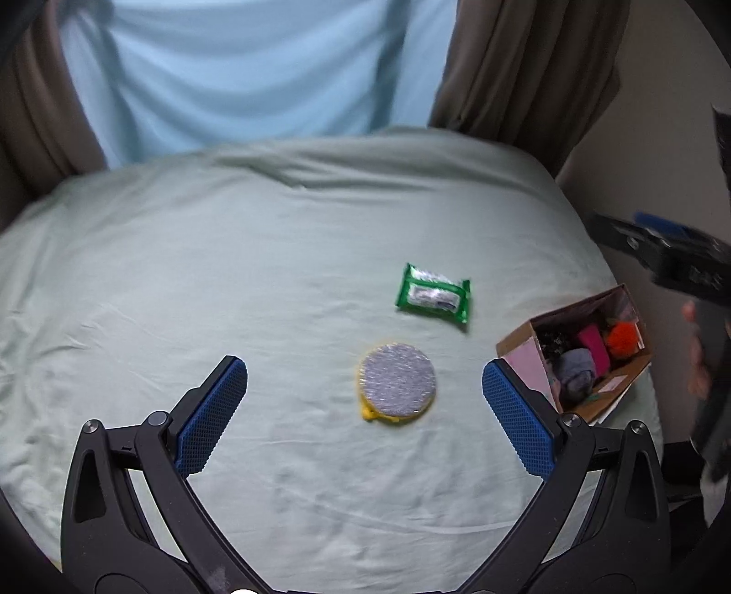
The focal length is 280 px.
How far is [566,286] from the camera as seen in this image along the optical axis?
20.42 inches

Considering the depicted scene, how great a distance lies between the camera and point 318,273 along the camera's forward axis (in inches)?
17.61

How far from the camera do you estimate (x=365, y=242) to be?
0.493 meters

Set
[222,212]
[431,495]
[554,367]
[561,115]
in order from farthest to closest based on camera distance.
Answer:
[561,115] → [222,212] → [554,367] → [431,495]

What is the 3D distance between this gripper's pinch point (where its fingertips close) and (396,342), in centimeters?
28.1

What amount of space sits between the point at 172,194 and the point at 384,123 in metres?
0.664

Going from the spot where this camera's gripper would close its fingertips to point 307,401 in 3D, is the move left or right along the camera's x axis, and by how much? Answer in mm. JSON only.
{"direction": "left", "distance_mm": 75}

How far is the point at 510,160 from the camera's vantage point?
676 mm

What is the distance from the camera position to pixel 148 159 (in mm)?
659

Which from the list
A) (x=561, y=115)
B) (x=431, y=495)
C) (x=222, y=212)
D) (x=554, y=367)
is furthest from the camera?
(x=561, y=115)

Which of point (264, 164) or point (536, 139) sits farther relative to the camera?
point (536, 139)

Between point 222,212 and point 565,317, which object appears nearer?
point 565,317

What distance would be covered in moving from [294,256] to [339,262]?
0.076 metres

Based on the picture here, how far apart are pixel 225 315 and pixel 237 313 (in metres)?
0.021

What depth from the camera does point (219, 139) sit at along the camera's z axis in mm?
699

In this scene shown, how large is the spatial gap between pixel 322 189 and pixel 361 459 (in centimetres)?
48.4

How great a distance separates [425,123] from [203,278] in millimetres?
779

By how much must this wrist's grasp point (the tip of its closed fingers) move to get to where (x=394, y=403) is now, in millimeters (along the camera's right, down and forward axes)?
(38, 117, 217)

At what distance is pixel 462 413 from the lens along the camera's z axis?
1.171ft

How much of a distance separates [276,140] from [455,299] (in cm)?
54.4

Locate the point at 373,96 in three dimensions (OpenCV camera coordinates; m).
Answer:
(0.023, -0.583, 0.706)

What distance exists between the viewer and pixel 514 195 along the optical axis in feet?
2.084

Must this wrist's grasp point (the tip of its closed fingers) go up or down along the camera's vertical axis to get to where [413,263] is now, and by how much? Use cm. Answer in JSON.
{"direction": "up", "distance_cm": 7.9}

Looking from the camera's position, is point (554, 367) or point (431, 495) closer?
point (431, 495)

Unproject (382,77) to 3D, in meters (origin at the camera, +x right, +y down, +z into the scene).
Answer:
(0.051, -0.623, 0.657)

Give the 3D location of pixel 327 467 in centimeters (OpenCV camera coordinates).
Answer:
(-4.7, 22.6, 29.9)

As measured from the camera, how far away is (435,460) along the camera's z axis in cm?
31.8
